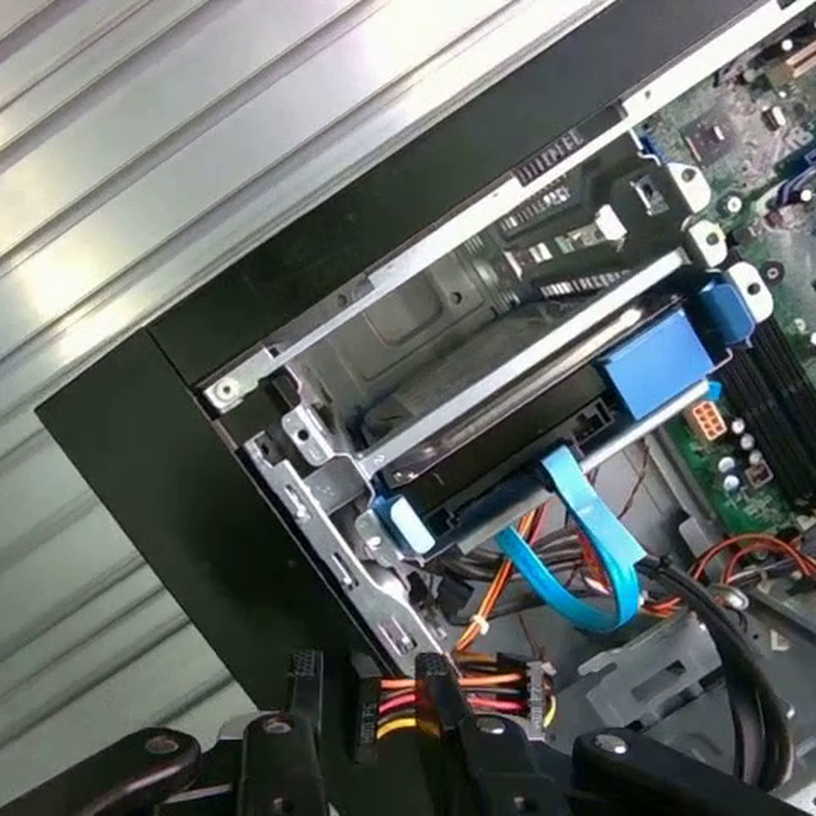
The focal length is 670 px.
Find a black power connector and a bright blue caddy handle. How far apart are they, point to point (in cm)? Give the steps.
Black power connector: pixel (536, 699), depth ~ 17.7 cm
Bright blue caddy handle: pixel (651, 359), depth ~ 18.5 cm
Difference across the image ~ 9.7 cm
Depth difference = 18.5 - 17.7 = 0.8 cm
Distance = sqrt(difference across the image**2 + depth difference**2) = sqrt(9.7**2 + 0.8**2) = 9.7 cm
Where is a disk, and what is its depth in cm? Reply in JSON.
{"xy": [524, 459], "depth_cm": 19.1}
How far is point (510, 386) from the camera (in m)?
0.193
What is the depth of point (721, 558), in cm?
34.7
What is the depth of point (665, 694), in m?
0.302
